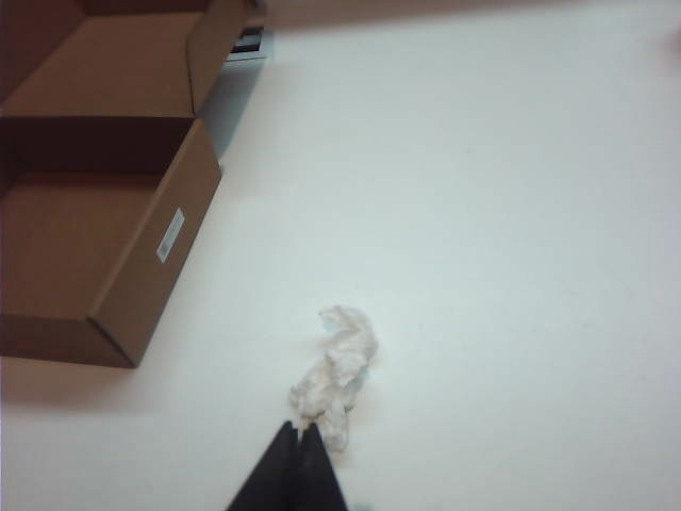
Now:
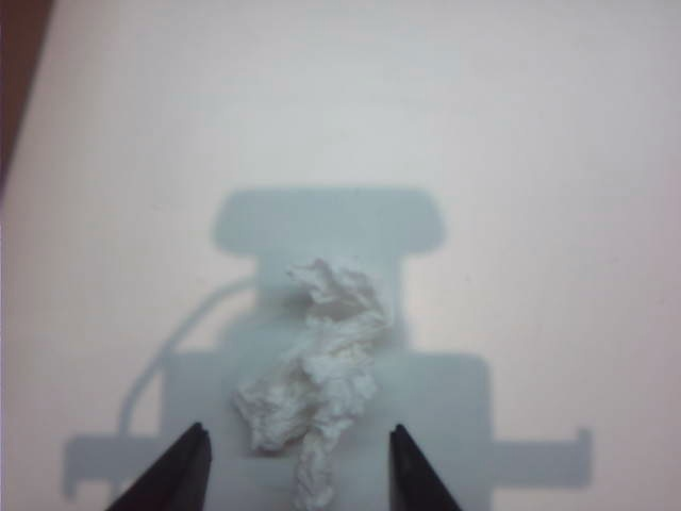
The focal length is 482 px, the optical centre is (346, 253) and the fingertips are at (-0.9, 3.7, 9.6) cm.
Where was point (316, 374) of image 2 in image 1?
[334, 356]
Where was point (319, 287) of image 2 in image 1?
[335, 320]
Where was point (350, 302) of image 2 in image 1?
[352, 328]
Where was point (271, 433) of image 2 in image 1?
[310, 402]
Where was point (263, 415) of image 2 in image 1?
[305, 392]
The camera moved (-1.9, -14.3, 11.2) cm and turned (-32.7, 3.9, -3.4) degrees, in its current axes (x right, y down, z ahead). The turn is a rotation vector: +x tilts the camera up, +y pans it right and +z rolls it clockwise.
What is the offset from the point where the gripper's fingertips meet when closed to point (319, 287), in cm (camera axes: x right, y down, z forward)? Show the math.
Match in image 1: (335, 320)
Lens distortion: small
With the camera's turn undone = (335, 320) rotated by (32.7, -3.9, 3.4) degrees = (303, 28)
Parallax in y = 28 - 287 = -259 px
Pixels from centre = 28 - 253 = -225 px
Depth = (focal length * move down - pixels from centre * move ahead) / parallax = (482 * (-14.3) - (-225) * 11.2) / (-259) = (-6892.6 - (-2520)) / (-259) = -4372.6 / (-259) = 16.9 cm
Right of the camera = (x - centre x) * depth / focal length = (319 - 346) * 16.9 / 482 = -0.9 cm
Down from the camera = (y - centre y) * depth / focal length = (287 - 253) * 16.9 / 482 = 1.2 cm
Offset = (right, down, depth) - fingertips = (-0.9, 1.2, 16.9) - (-0.9, 3.7, 9.6) = (0.0, -2.5, 7.3) cm
Would the fingertips close on that exact spot? no
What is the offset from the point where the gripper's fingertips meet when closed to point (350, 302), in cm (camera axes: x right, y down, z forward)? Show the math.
Match in image 1: (352, 328)
Lens distortion: small
With the camera's turn undone = (352, 328) rotated by (32.7, -3.9, 3.4) degrees = (321, 39)
Parallax in y = 39 - 302 = -263 px
Pixels from centre = 39 - 253 = -214 px
Depth = (focal length * move down - pixels from centre * move ahead) / parallax = (482 * (-14.3) - (-214) * 11.2) / (-263) = (-6892.6 - (-2396.8)) / (-263) = -4495.8 / (-263) = 17.1 cm
Right of the camera = (x - centre x) * depth / focal length = (350 - 346) * 17.1 / 482 = 0.1 cm
Down from the camera = (y - centre y) * depth / focal length = (302 - 253) * 17.1 / 482 = 1.7 cm
Offset = (right, down, depth) - fingertips = (0.1, 1.7, 17.1) - (-0.9, 3.7, 9.6) = (1.0, -2.0, 7.5) cm
Would the fingertips close on that exact spot? no
